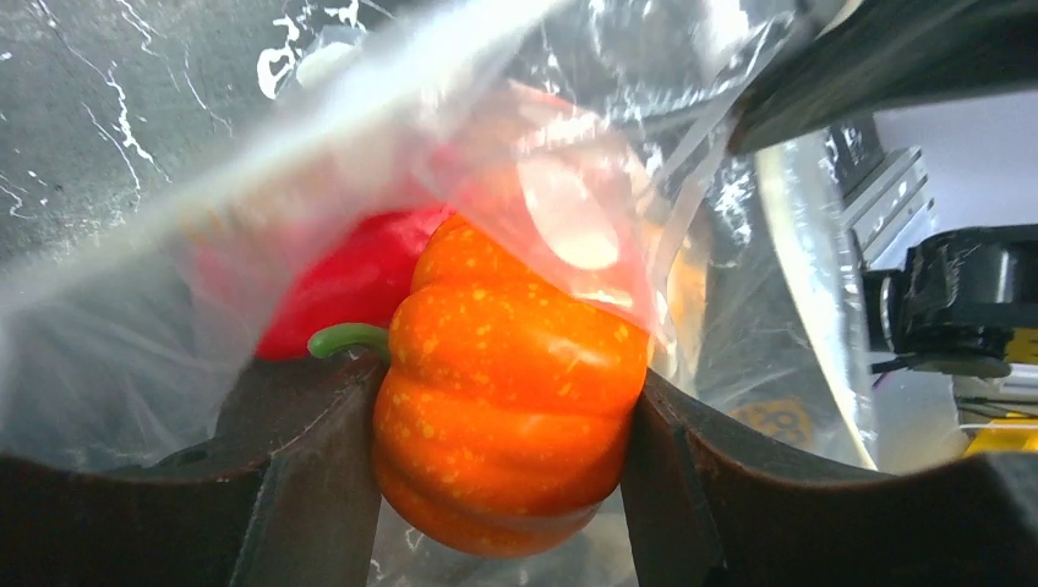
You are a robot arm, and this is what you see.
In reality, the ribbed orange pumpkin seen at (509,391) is 5.3 cm wide.
